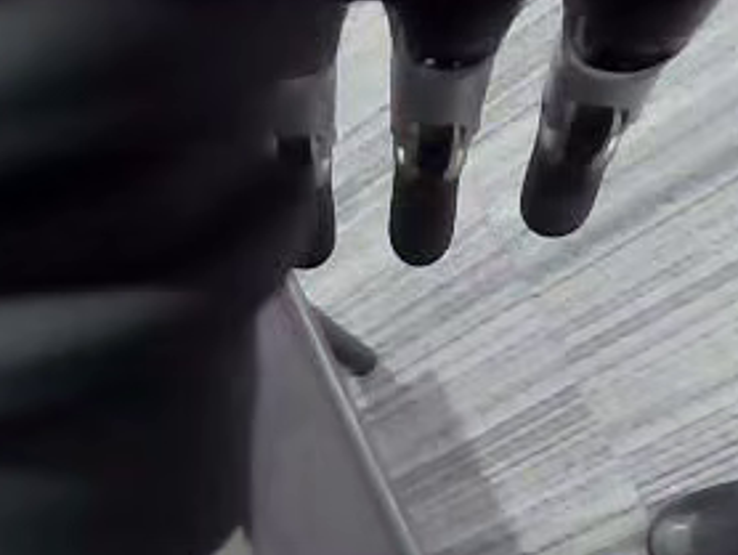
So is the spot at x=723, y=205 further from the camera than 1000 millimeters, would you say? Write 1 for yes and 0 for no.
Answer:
0
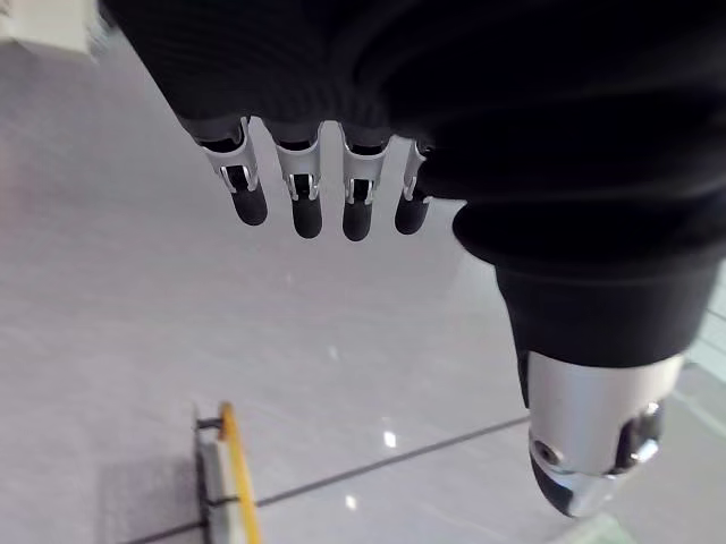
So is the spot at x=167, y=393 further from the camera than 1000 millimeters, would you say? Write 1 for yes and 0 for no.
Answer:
0
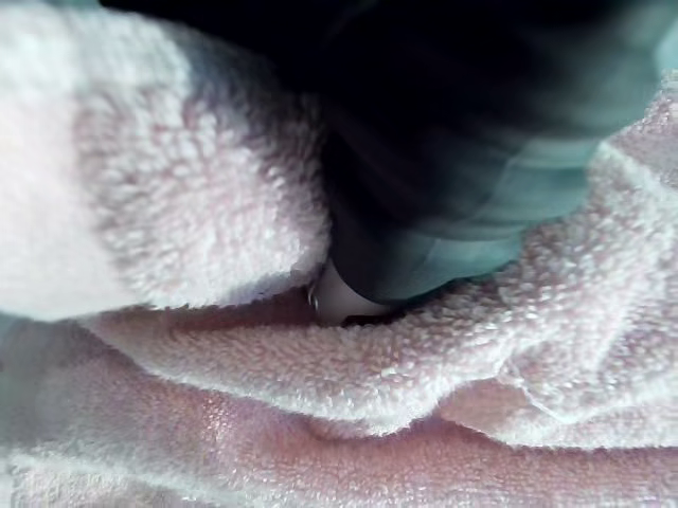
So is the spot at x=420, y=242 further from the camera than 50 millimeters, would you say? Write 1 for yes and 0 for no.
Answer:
1
